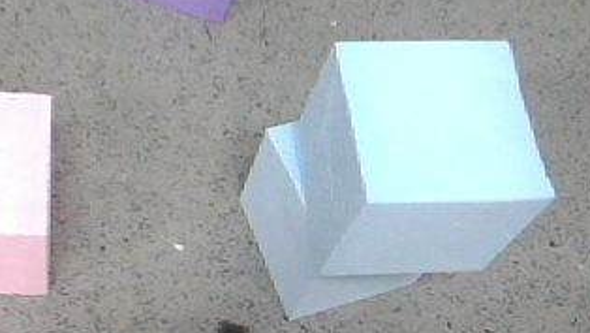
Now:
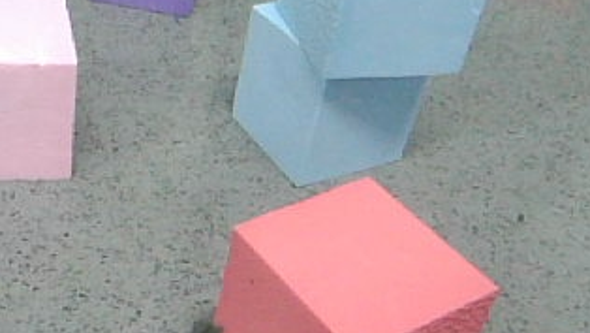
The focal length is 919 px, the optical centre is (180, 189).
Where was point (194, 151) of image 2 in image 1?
[187, 257]
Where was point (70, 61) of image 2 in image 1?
[39, 222]
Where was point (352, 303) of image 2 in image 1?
out of view
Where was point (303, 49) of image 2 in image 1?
[308, 219]
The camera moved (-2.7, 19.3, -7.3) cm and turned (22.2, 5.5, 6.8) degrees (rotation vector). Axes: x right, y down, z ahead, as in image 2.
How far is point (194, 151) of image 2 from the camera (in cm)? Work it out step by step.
In image 1: (187, 257)
Lens distortion: small
With the camera's turn undone = (187, 257) rotated by (-22.2, -5.5, -6.8) degrees = (125, 650)
Disparity in y = 650 - 151 = 499 px
Pixels from centre = 650 - 189 = 461 px
Depth = (focal length * move down - pixels from centre * move ahead) / disparity = (919 * 19.3 - 461 * (-7.3)) / 499 = (17736.7 - (-3365.3)) / 499 = 21102 / 499 = 42.3 cm
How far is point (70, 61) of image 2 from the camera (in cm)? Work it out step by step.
In image 1: (39, 222)
Lens distortion: small
With the camera's turn undone = (39, 222) rotated by (-22.2, -5.5, -6.8) degrees = (-44, 633)
Disparity in y = 633 - 61 = 572 px
Pixels from centre = 633 - 189 = 444 px
Depth = (focal length * move down - pixels from centre * move ahead) / disparity = (919 * 19.3 - 444 * (-7.3)) / 572 = (17736.7 - (-3241.2)) / 572 = 20977.9 / 572 = 36.7 cm
